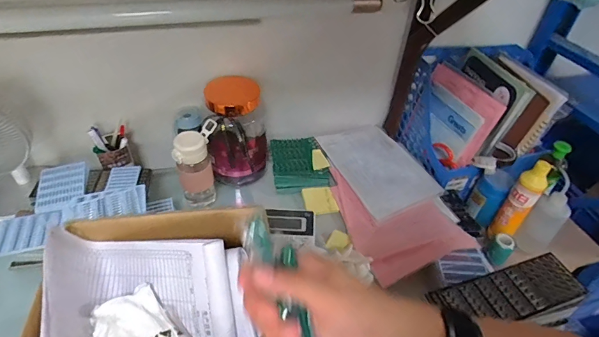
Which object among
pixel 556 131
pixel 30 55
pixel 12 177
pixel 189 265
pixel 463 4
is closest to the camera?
pixel 189 265

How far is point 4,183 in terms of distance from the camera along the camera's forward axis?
83.0 centimetres

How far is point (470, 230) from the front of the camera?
85.2cm

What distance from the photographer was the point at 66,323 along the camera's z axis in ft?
1.384

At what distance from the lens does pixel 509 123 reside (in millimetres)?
861

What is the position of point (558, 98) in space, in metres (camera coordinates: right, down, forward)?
(0.608, -0.164, 0.867)

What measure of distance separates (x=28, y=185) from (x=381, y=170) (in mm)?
844

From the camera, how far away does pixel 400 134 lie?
3.489 ft

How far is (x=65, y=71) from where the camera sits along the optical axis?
789 mm

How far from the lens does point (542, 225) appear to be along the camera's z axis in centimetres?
83.5

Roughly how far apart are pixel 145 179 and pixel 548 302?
771 mm

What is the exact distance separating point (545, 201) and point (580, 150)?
1.027 ft

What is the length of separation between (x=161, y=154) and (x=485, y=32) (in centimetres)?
98.1

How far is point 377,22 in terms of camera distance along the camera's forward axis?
0.870 m

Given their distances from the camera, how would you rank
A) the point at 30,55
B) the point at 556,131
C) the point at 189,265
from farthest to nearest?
the point at 556,131 > the point at 30,55 > the point at 189,265

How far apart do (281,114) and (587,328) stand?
1.320m

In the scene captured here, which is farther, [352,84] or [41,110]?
[352,84]

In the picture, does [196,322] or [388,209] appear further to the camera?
[388,209]

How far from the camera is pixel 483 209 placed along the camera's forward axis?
0.917m

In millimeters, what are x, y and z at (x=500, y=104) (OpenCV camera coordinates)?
(460, -146, 842)

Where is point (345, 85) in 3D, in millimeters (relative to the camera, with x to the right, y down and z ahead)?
(127, -228, 1011)

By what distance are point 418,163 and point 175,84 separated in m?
0.645

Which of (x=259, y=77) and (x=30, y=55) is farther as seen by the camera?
(x=259, y=77)
